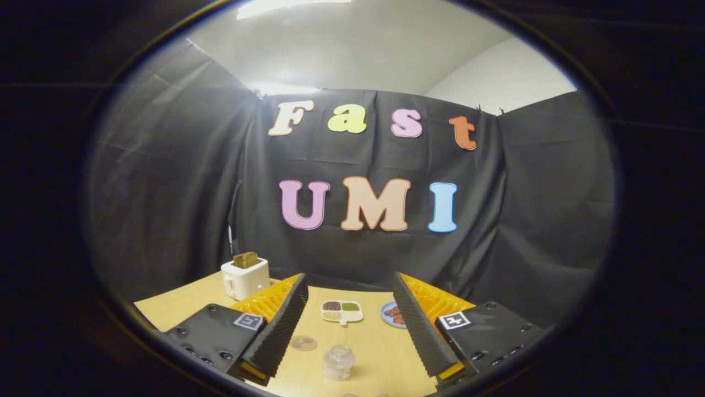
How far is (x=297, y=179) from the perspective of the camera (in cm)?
101.9

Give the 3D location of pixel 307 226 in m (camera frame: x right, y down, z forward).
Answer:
(-0.276, 0.133, 0.977)

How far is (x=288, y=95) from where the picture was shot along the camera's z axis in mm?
1115

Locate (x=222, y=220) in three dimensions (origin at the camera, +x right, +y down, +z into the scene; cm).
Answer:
(-86.3, 10.9, 93.3)

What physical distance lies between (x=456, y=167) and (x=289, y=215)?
39.64 inches

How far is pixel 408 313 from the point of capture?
95 mm

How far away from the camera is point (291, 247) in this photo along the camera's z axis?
3.228ft

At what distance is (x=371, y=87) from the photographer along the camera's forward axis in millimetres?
1205

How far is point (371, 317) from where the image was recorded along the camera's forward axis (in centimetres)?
54.0

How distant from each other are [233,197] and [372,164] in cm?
94.5

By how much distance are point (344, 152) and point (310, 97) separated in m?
0.640

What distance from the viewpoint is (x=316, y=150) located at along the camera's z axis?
3.362 ft

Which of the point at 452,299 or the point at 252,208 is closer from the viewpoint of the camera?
the point at 452,299

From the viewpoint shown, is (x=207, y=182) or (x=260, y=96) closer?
(x=207, y=182)

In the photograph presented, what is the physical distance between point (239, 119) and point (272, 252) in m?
1.111

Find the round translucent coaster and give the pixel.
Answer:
(303, 343)

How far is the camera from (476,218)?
2.581 feet

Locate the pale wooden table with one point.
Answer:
(380, 347)

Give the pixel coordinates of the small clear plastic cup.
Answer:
(338, 361)

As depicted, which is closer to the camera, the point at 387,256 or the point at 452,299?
the point at 452,299
